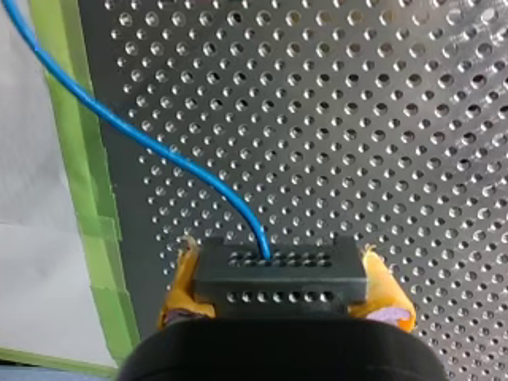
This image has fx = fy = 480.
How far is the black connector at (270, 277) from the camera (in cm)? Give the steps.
Actual span ≈ 4.1 cm
Opposite edges: (194, 277), (365, 277)
Span in the image = 365 - 194 = 171 px
Distance from the camera = focal length * actual span / span in the image = 480 * 4.1 / 171 = 11.5 cm
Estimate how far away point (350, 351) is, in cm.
7.9
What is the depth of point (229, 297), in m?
0.115
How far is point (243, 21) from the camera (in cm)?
32.3
